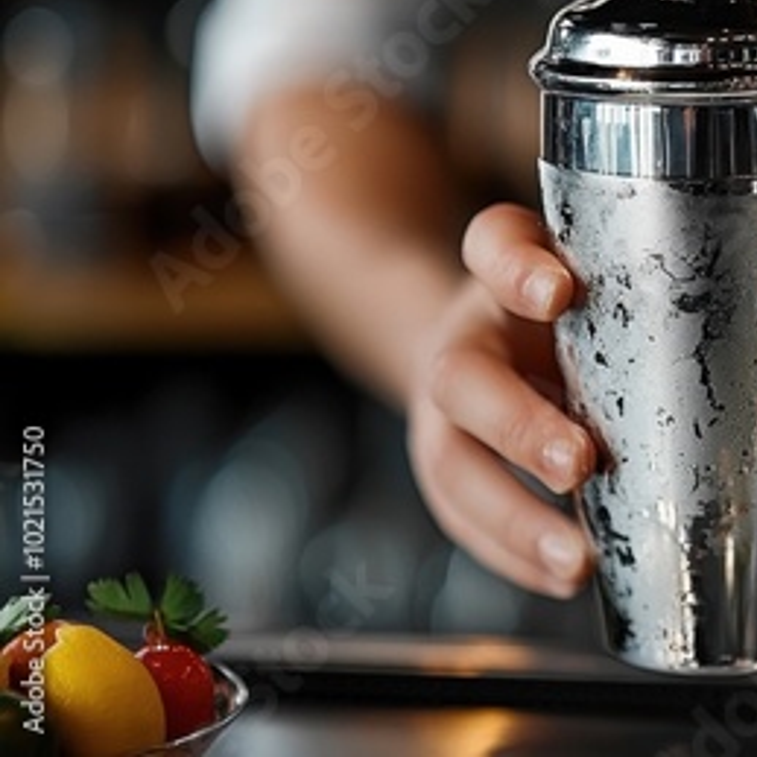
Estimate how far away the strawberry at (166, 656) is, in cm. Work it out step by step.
Endpoints: (104, 577), (195, 733)
Physical size ≈ 4.9 cm
Size in pixels = √((195 − 104)² + (733 − 577)²) = 181 px
Focal length ≈ 3720 px
Distance from the camera = focal length × physical size / size in pixels = 3720 × 4.9 / 181 = 100.7 cm
